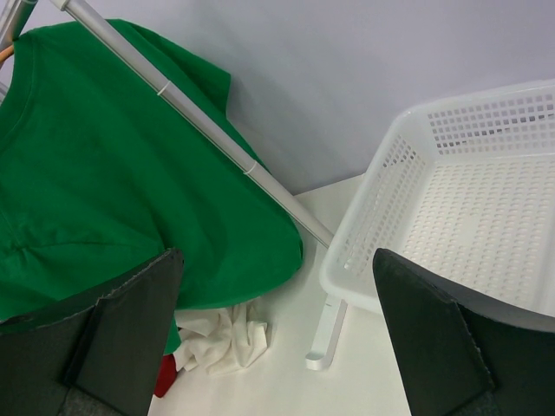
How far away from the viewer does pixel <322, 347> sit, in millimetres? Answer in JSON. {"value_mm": 491}
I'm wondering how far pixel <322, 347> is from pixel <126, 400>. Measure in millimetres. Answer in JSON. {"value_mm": 433}
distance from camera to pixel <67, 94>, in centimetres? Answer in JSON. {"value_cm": 37.5}
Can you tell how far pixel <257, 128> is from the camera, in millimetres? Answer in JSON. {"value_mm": 682}
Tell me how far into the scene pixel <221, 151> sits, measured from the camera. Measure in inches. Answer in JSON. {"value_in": 16.9}
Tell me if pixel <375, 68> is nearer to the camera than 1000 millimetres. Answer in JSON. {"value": true}
